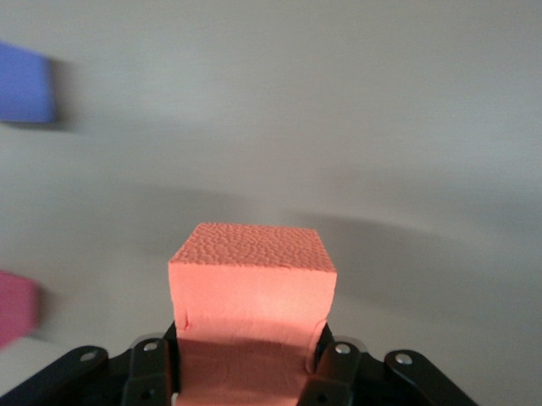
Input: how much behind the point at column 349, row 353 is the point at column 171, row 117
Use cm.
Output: 16.4 centimetres
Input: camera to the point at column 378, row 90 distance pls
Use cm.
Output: 24.9 centimetres
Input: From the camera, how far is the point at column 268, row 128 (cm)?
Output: 26.7 centimetres
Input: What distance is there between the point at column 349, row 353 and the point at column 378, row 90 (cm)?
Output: 20.2 centimetres
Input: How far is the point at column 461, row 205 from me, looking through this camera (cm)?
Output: 25.7 centimetres
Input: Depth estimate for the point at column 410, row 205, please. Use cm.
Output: 26.3 centimetres
